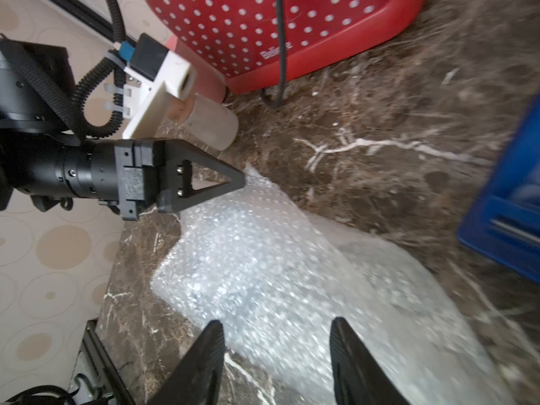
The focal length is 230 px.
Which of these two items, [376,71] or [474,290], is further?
[376,71]

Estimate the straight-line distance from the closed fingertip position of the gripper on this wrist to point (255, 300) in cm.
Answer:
8.7

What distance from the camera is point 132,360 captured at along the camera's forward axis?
421mm

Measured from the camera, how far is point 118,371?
44.9cm

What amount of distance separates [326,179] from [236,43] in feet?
0.610

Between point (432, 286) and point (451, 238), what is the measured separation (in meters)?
0.036

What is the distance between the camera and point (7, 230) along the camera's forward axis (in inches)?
20.52

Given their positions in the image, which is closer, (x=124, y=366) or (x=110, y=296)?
(x=124, y=366)

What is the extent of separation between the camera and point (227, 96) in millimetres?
417

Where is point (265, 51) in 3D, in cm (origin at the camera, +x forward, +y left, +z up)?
(27.1, 0.5, 16.9)

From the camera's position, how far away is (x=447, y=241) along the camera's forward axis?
0.524ft

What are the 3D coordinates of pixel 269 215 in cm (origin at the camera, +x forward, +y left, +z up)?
(19.4, 0.0, -1.0)

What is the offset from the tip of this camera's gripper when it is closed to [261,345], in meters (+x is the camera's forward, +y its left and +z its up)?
(0.073, 0.010, -0.048)

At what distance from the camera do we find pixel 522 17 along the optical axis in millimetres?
160

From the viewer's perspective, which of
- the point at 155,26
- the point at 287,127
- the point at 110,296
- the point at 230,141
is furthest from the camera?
the point at 155,26

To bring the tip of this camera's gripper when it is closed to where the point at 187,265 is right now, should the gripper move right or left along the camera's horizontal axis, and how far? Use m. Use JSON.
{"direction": "left", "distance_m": 0.087}

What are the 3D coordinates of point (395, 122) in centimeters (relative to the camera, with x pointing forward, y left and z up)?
(20.4, -11.5, 6.8)

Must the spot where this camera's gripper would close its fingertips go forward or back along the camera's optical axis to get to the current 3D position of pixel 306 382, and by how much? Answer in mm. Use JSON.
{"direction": "forward", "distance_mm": 50}

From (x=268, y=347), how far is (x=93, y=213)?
2.216 feet

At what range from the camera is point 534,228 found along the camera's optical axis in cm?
8.9

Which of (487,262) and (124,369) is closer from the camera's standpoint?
(487,262)

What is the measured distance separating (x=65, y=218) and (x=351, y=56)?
72.6 cm

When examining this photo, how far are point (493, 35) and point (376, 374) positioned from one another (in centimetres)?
24.3

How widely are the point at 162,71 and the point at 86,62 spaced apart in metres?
0.620

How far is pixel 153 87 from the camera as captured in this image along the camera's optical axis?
0.200m

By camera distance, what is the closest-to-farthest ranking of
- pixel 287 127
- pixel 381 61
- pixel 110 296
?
pixel 381 61 < pixel 287 127 < pixel 110 296

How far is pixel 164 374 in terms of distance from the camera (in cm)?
34.8
